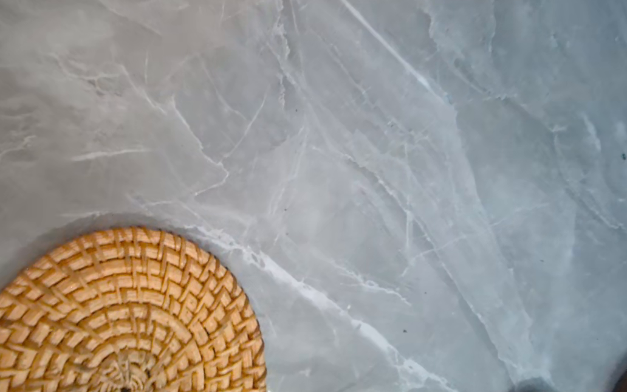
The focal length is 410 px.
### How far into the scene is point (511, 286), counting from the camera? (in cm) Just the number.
25.2

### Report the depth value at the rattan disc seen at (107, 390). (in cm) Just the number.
13.3

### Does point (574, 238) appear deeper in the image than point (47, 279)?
Yes

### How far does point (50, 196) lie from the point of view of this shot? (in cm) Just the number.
13.0

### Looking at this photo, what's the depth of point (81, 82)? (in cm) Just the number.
13.7

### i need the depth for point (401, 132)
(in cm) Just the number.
21.9

